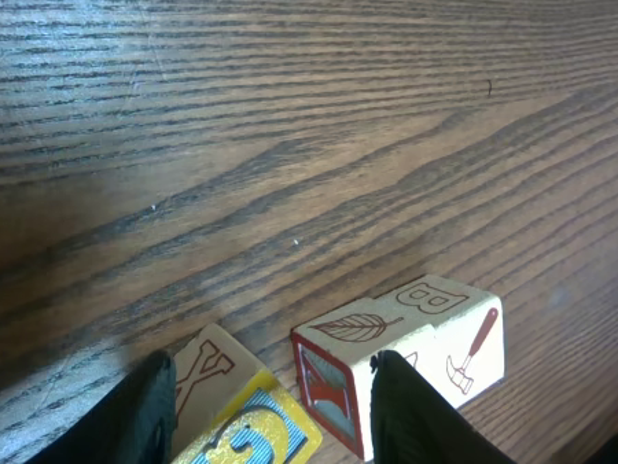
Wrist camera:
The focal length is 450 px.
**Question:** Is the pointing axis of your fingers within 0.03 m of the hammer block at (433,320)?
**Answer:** No.

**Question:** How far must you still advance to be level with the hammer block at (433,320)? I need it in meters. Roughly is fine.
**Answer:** 0.03 m.

